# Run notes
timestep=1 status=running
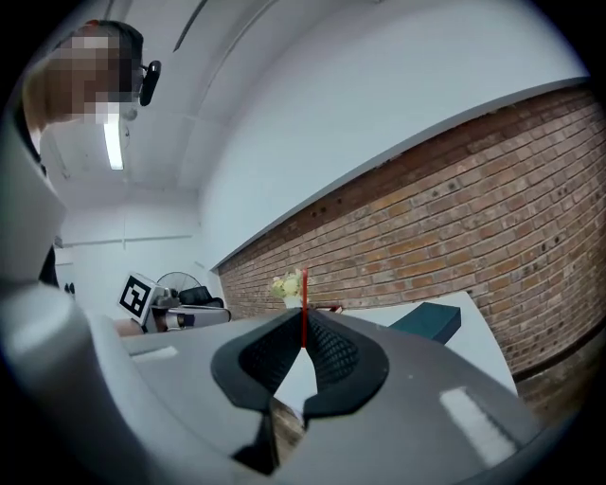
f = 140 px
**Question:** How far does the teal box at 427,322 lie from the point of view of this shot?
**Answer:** about 30.9 cm

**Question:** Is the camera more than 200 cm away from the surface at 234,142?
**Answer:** no

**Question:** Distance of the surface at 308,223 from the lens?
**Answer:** about 94.8 cm

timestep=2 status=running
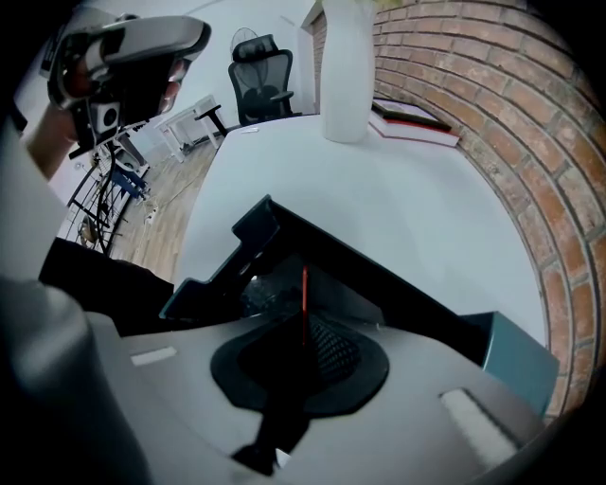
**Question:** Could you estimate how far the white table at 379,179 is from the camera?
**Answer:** about 18.1 cm

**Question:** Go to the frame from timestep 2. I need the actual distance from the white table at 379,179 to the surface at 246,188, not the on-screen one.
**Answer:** about 19.1 cm

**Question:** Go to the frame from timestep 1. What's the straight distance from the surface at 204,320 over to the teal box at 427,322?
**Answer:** about 54.8 cm

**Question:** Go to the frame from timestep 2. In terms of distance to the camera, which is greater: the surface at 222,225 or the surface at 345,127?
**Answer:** the surface at 345,127

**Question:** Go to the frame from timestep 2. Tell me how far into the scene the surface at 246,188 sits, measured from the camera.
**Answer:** about 19.2 cm

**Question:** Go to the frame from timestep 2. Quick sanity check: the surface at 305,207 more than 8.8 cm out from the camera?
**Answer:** yes

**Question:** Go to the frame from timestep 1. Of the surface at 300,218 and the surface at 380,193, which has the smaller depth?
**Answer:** the surface at 380,193

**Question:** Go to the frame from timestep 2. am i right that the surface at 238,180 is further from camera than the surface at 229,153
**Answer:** no

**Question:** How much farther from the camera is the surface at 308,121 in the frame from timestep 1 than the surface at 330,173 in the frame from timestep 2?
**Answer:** 52.0 cm

